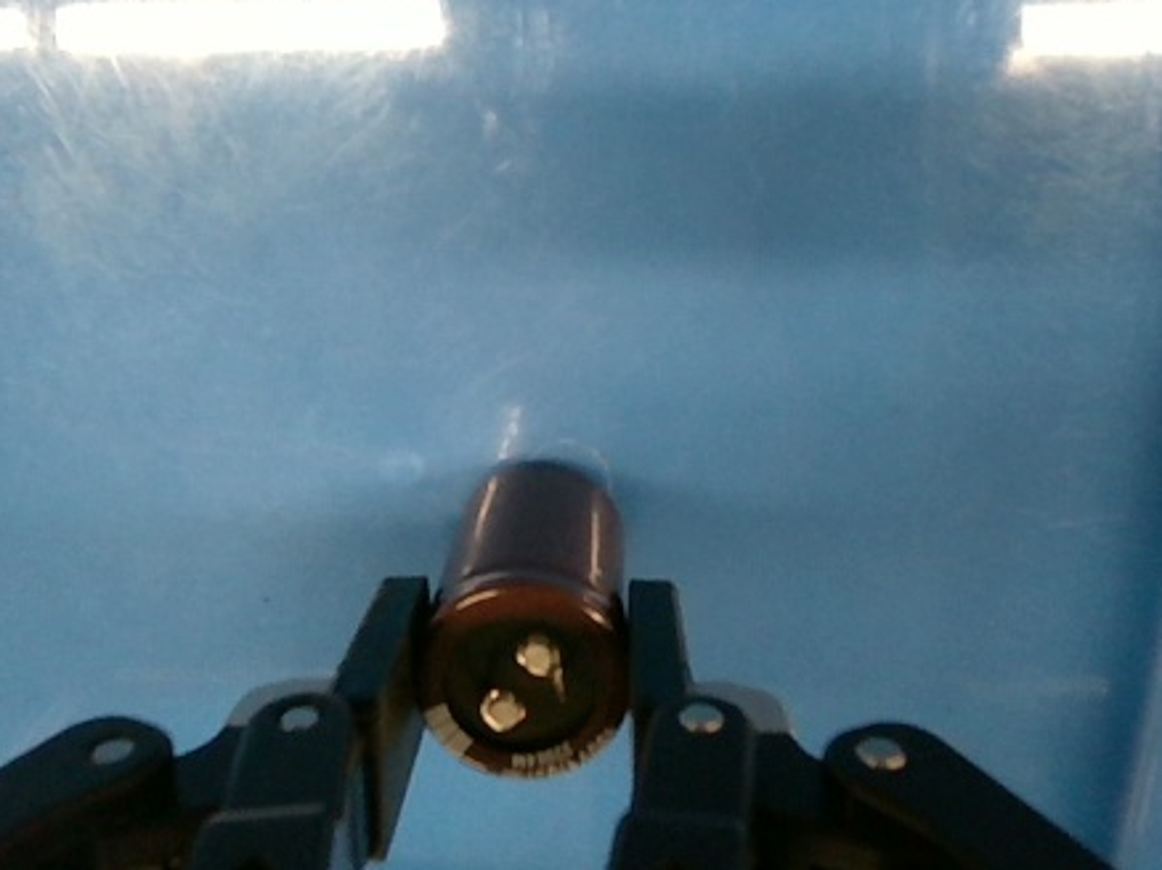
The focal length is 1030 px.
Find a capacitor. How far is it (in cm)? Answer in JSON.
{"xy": [529, 571], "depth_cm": 14.4}
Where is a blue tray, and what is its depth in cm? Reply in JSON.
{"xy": [263, 306], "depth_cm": 17.9}
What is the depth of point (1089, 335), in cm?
18.1
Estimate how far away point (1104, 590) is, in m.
0.190
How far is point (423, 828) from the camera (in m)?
0.198
